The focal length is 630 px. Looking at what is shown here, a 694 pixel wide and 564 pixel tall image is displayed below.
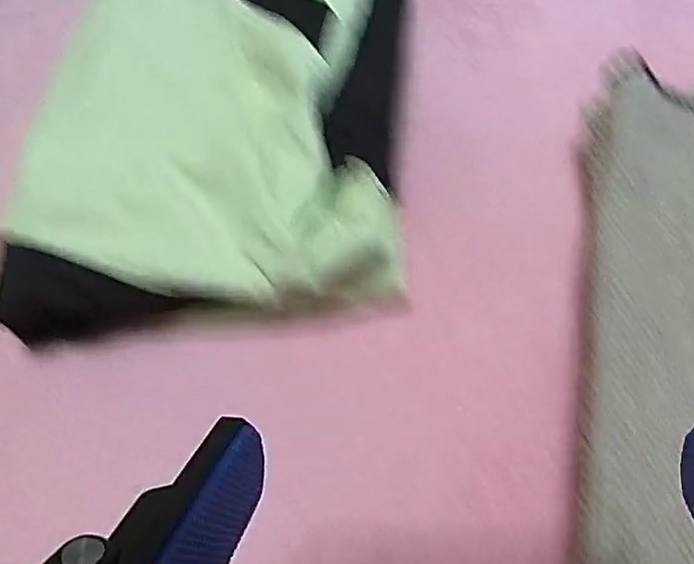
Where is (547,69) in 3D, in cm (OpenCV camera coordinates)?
(12.6, -13.7, 37.2)

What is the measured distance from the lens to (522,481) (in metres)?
0.255

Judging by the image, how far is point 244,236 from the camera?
1.045 ft

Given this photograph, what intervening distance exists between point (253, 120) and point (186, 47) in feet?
0.334

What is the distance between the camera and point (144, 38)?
0.406 meters

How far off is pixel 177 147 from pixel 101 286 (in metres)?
0.092

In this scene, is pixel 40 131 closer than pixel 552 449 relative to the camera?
No

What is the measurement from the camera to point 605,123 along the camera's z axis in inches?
12.51

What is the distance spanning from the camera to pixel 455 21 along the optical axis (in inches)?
16.50

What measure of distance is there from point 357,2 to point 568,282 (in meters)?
0.224

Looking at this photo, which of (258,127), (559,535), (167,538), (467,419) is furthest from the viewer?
(258,127)

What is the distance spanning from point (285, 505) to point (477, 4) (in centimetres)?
36.0

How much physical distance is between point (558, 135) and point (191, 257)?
0.218 m

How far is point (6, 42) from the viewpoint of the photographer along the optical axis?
2.049 ft

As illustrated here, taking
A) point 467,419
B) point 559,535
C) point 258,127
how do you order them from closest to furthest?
1. point 559,535
2. point 467,419
3. point 258,127

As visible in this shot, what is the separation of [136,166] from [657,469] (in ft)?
1.057

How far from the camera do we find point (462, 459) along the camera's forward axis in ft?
0.885

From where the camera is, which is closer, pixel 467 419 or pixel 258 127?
pixel 467 419

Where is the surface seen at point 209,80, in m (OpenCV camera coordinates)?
(-0.090, -0.124, 0.375)

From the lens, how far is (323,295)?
31.2 cm

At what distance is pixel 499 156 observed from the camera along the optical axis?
34.8 cm

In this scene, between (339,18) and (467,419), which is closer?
(467,419)

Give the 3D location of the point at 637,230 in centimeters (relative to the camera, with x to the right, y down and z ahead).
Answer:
(14.4, -2.5, 28.8)
